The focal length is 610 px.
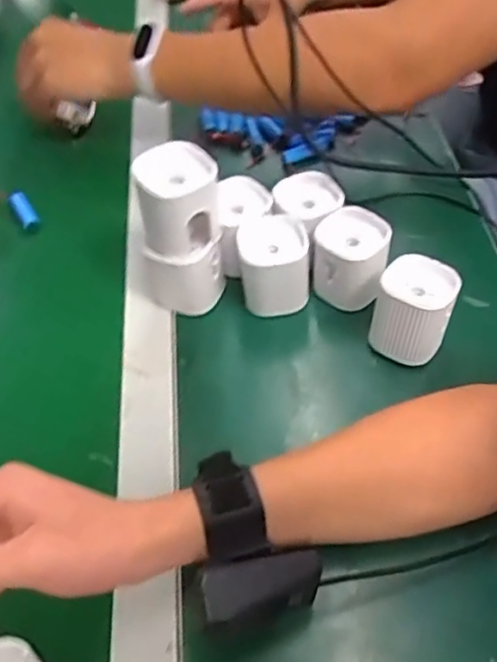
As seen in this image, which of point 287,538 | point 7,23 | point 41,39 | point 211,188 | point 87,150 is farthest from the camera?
point 7,23

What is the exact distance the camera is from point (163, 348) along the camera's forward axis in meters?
0.507

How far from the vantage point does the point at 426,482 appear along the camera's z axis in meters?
0.353

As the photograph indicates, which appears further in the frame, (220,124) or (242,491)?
(220,124)

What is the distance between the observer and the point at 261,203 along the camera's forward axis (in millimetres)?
522

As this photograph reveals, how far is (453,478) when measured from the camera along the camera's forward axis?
352 millimetres

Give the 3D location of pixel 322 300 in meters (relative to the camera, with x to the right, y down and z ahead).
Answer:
(0.065, -0.026, 0.524)

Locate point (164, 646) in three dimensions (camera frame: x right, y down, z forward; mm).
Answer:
(-51, 193, 369)

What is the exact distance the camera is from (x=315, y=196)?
530mm

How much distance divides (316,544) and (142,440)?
0.175m

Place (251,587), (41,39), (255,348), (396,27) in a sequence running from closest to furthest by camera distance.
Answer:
1. (251,587)
2. (255,348)
3. (396,27)
4. (41,39)

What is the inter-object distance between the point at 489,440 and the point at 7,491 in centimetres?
26.7

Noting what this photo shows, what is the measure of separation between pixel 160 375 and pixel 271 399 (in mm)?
92

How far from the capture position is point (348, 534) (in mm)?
359

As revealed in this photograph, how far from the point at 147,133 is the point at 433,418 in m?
0.471

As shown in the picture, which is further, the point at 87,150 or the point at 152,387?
the point at 87,150

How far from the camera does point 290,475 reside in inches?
14.19

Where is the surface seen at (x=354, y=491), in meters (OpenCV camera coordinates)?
(0.064, 0.097, 0.357)

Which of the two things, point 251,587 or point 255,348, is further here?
point 255,348

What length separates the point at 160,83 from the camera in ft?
2.019

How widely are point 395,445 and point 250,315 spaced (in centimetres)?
20.2

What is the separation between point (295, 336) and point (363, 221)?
0.110 m

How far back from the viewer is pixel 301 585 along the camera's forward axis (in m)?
0.324
